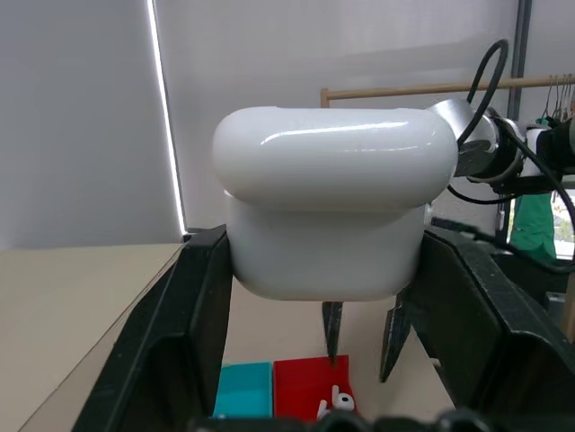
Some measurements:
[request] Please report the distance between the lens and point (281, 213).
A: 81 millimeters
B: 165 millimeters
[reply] A
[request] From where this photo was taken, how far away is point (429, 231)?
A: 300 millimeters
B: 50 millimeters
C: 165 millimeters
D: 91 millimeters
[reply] D
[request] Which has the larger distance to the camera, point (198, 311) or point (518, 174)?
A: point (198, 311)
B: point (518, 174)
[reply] B
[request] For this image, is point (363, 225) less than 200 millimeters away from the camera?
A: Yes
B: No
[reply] A
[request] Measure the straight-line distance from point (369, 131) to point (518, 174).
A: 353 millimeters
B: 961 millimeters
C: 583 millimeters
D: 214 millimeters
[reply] A
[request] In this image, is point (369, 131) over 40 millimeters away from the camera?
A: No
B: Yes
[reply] B
